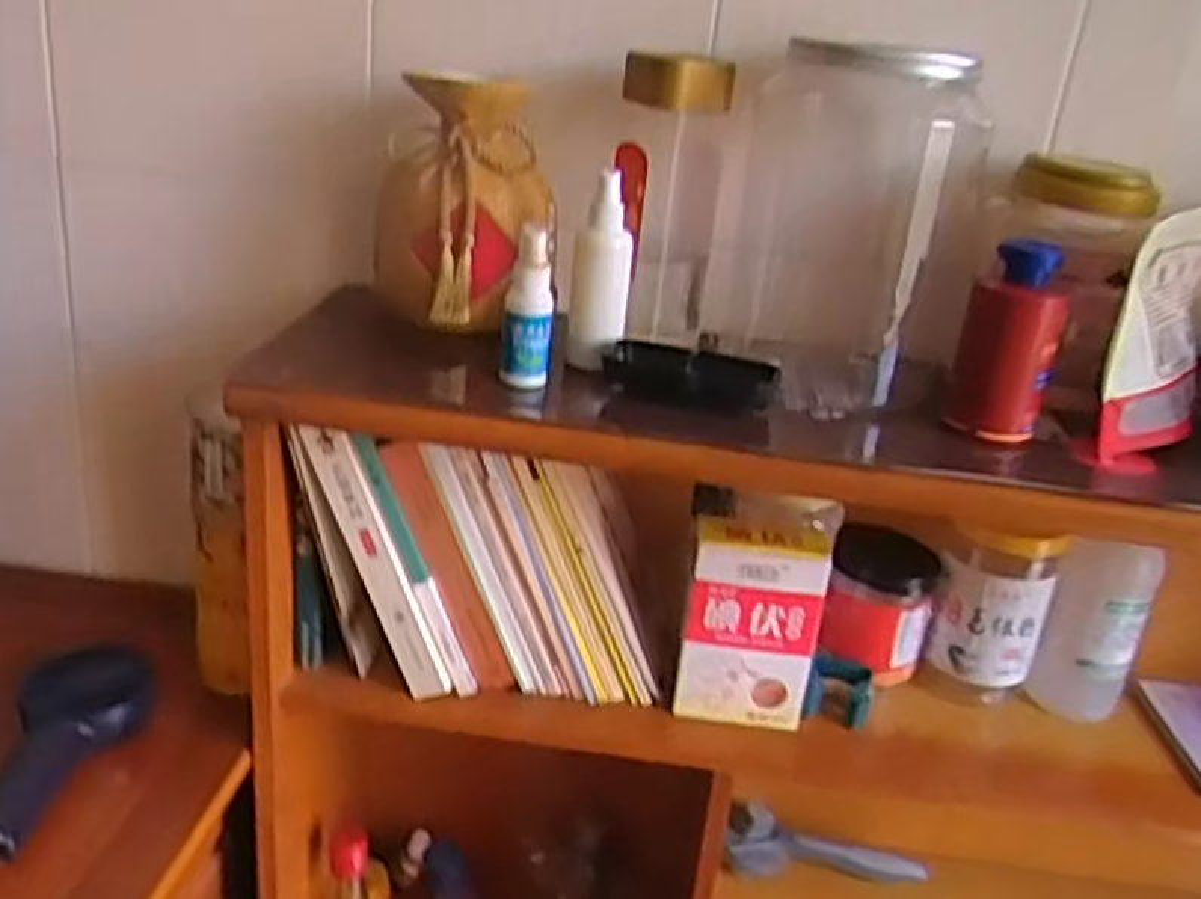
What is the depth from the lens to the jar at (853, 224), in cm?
73.7
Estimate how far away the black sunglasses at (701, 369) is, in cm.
70.4
